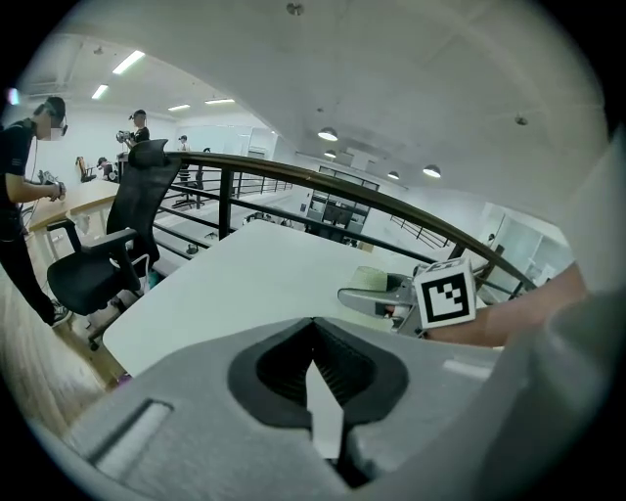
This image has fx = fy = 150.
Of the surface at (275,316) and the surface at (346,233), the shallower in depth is the surface at (275,316).
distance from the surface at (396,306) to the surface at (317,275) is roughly 22.7 centimetres
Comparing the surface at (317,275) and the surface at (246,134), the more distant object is the surface at (246,134).
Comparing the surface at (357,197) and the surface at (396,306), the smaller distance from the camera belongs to the surface at (396,306).
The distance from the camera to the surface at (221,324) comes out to 19.4 centimetres.
